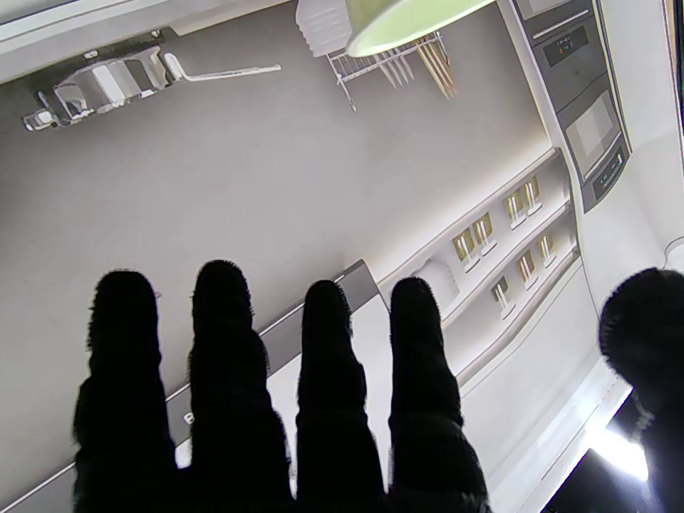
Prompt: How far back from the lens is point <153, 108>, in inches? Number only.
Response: 15.4

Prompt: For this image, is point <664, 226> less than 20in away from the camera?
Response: No.

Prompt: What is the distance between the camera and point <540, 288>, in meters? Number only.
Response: 0.779

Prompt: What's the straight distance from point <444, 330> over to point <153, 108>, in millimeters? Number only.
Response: 513

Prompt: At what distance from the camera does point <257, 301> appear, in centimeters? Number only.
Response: 45.0

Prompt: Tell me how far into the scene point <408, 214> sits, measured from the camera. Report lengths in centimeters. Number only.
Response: 55.7

